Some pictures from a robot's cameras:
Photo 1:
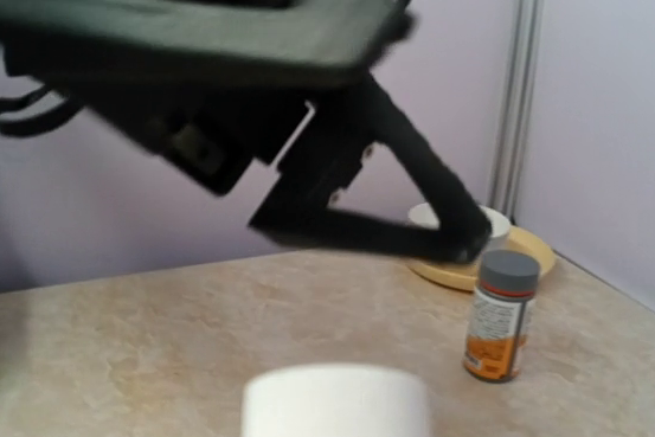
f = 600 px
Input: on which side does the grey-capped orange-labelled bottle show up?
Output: right
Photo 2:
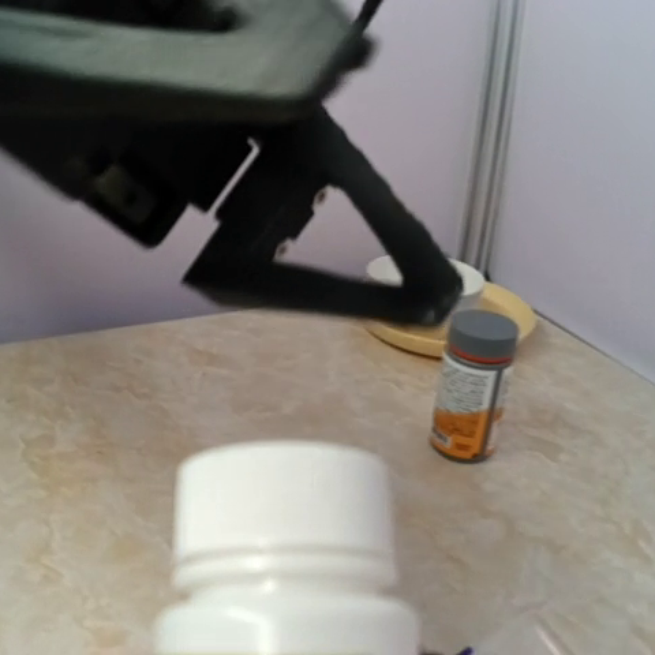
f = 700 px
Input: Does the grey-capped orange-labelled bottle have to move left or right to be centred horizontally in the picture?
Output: left
